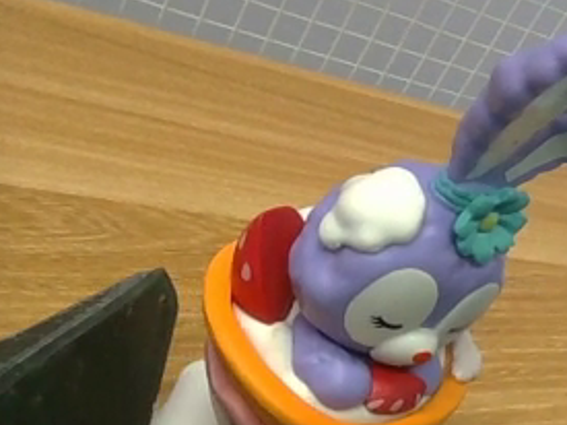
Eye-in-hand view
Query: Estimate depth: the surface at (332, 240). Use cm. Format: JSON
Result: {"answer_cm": 11.9}
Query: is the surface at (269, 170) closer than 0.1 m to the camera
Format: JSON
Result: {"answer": false}
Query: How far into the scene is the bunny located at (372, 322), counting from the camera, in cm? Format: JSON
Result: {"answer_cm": 12.2}
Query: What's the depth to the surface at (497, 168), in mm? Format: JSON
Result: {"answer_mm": 115}
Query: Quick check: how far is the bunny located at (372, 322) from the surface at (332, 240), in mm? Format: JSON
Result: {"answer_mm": 14}
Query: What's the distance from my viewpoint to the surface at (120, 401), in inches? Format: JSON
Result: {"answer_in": 5.3}
